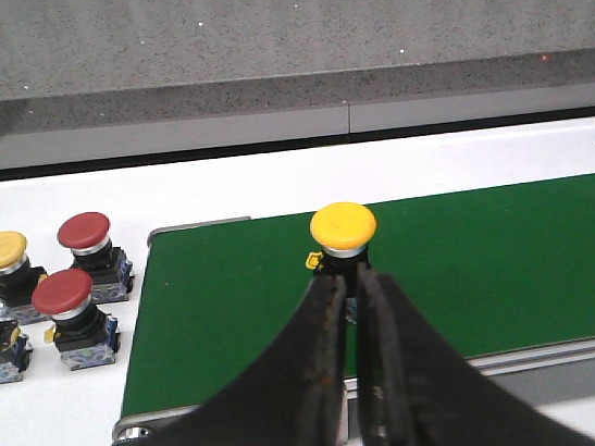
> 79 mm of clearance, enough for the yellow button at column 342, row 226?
yes
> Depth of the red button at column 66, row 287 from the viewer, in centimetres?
36.6 cm
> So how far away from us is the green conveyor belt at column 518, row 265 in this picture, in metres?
0.374 m
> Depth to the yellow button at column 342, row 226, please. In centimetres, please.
32.6 cm
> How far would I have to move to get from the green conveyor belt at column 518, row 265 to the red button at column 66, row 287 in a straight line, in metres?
0.311 m
